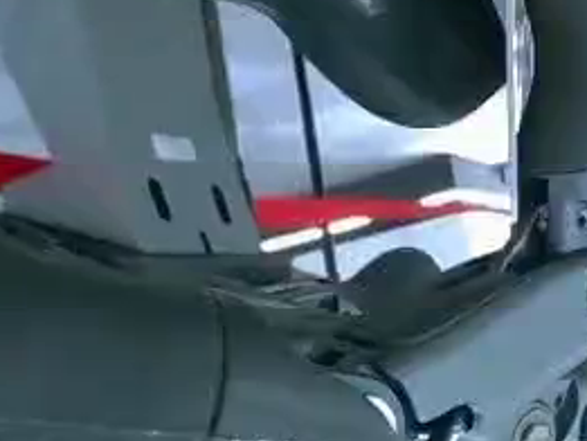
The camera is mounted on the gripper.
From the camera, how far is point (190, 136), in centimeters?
117.0 cm
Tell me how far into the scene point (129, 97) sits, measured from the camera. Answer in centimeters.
111.0 cm
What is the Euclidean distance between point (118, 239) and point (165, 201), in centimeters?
7.6 cm
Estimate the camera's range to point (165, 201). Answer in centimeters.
109.6 cm
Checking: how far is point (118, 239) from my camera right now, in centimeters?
104.2 cm
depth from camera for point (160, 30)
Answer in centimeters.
119.7 cm
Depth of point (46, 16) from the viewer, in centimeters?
111.7 cm
